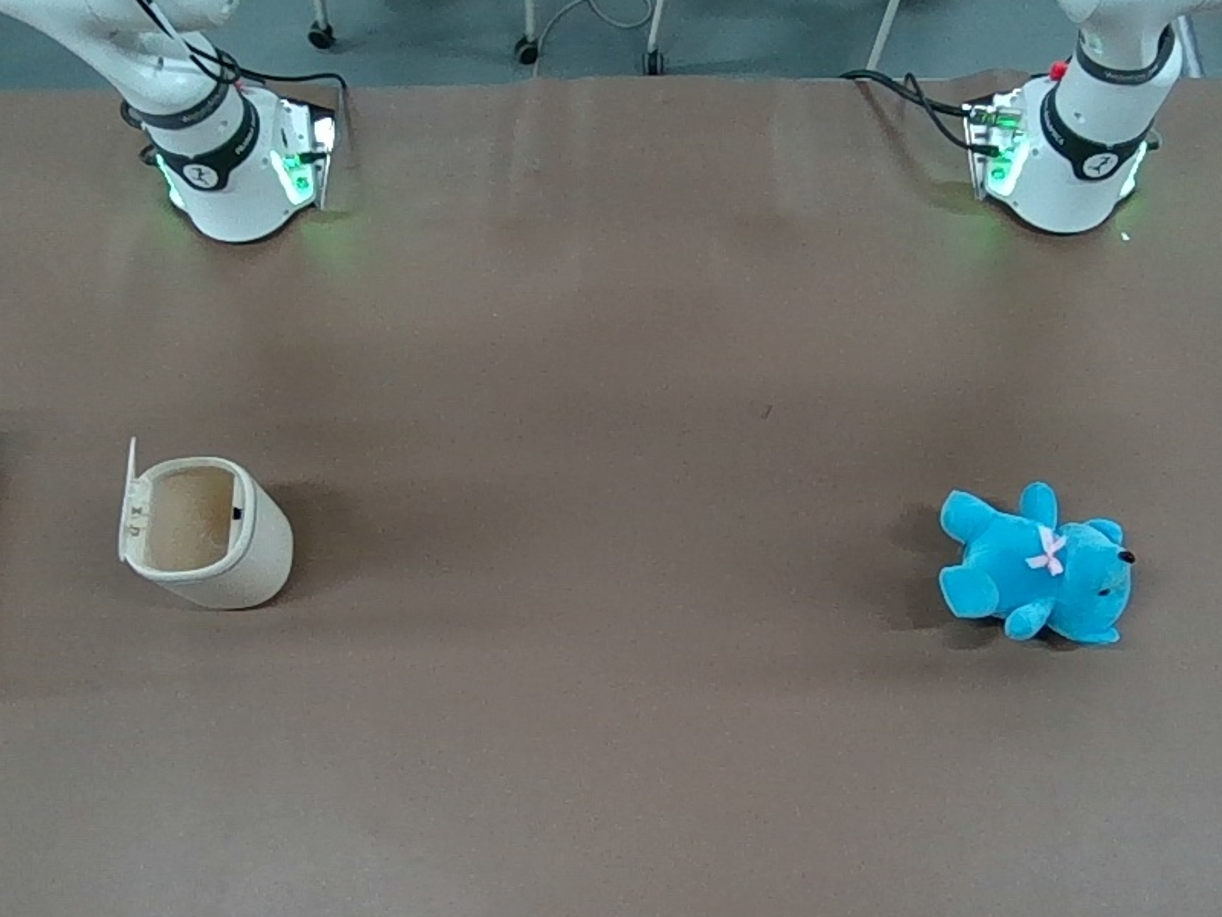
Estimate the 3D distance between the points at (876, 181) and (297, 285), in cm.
75.7
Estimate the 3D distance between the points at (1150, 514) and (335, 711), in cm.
93.1
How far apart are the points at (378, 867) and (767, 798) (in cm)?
40.4
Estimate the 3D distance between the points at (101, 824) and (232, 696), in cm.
17.8
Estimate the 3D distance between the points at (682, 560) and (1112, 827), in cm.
52.0
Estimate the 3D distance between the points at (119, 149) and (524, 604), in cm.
85.3
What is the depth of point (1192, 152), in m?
1.316
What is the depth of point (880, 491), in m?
1.153
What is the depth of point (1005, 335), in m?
1.224
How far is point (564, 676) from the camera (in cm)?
108.6
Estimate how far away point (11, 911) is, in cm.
101.3
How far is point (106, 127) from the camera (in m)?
1.363
